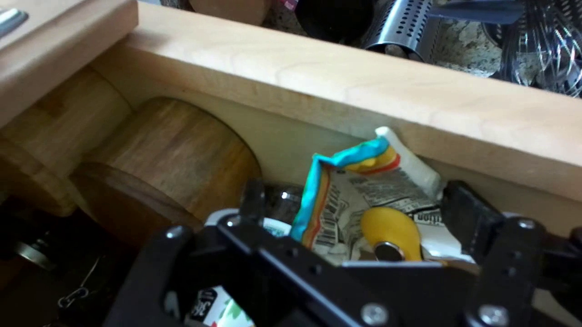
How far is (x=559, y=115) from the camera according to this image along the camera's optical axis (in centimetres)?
13.6

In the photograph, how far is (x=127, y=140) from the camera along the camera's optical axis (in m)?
0.18

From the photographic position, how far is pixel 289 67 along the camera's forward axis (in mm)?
159

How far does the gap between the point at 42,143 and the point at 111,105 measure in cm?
4.6

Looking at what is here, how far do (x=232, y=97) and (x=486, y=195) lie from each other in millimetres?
131

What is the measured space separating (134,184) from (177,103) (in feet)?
0.18

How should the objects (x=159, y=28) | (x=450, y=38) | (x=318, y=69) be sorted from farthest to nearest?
(x=450, y=38) > (x=159, y=28) > (x=318, y=69)

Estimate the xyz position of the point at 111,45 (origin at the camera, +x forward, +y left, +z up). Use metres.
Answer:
(0.162, 0.089, 0.058)

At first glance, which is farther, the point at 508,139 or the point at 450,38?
the point at 450,38

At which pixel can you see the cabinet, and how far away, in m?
(318, 64), 0.160 m

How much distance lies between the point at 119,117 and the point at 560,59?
1.499ft

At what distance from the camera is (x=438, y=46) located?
629 mm

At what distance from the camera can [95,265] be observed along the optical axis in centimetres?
30.3

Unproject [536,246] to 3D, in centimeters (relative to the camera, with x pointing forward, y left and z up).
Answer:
(10.0, -7.3, -2.5)

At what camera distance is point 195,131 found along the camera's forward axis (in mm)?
185

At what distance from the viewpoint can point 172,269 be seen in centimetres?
9.1

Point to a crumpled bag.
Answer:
(355, 188)

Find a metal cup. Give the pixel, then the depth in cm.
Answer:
(402, 22), 50.5 cm

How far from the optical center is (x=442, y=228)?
0.17m

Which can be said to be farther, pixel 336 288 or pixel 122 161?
pixel 122 161
